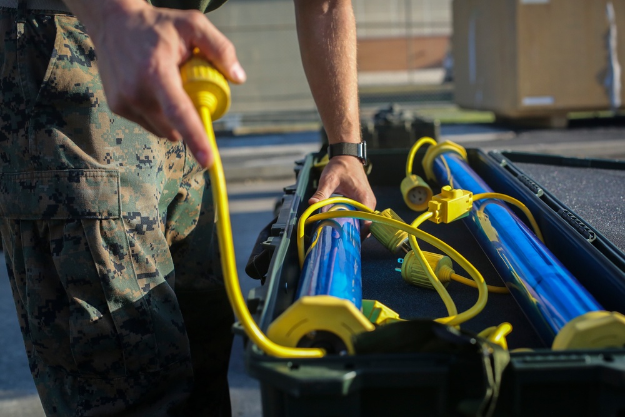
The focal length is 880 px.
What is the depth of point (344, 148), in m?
1.640
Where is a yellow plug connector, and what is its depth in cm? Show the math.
Pixel: (205, 87)
Opposite edges: (189, 59), (222, 115)
Apparent size = sqrt((222 - 189)^2 + (115 - 59)^2) = 65 px
Actual size: about 7.3 cm
Distance from the camera = focal length * actual size / apparent size = 880 * 7.3 / 65 = 98.8 cm
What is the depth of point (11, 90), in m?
1.355
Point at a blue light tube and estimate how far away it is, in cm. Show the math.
Pixel: (519, 256)
Opposite edges: (440, 156), (570, 319)
Apparent size = sqrt((570 - 440)^2 + (319 - 156)^2) = 208 px
Actual size: about 29.0 cm
Distance from the camera = focal length * actual size / apparent size = 880 * 29.0 / 208 = 122.7 cm
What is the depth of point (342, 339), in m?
1.010
